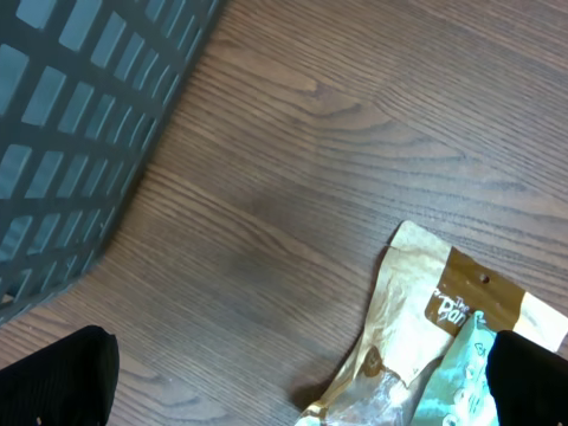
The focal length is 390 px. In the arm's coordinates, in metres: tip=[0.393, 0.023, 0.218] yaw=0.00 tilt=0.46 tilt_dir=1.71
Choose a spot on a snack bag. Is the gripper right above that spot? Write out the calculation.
Snack bag: at (434, 285)
Going straight down, the gripper lands at: (313, 255)
Gap right in the image ~ 0.092 m
Gap up in the image ~ -0.019 m
Image right, in the arm's axes = (cos(yaw), sin(yaw)) = (cos(0.00), sin(0.00)) = (1.000, 0.000)
Image up, in the arm's axes = (-sin(yaw), cos(yaw)) = (0.000, 1.000)
Move = gap right * image right + gap up * image up = 0.092 * (1.000, 0.000) + (-0.019) * (0.000, 1.000) = (0.092, -0.019) m
Target = tip + move = (0.393, 0.023) + (0.092, -0.019) = (0.485, 0.004) m
Distance to move = sqrt(0.092**2 + (-0.019)**2) = 0.094 m
Lined up (within 0.02 m)? 0.094 >= 0.02, so no
